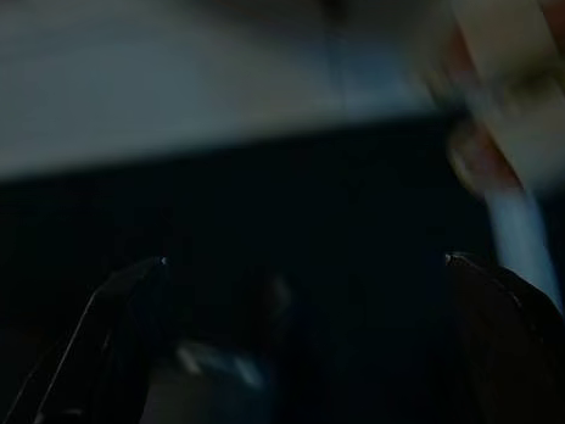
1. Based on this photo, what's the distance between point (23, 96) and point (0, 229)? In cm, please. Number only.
22.2
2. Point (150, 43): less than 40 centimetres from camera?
Nope.
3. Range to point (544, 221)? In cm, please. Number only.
62.6
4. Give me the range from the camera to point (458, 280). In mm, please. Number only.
105
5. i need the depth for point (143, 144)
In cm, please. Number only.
79.8
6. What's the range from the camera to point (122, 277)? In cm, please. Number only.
9.5
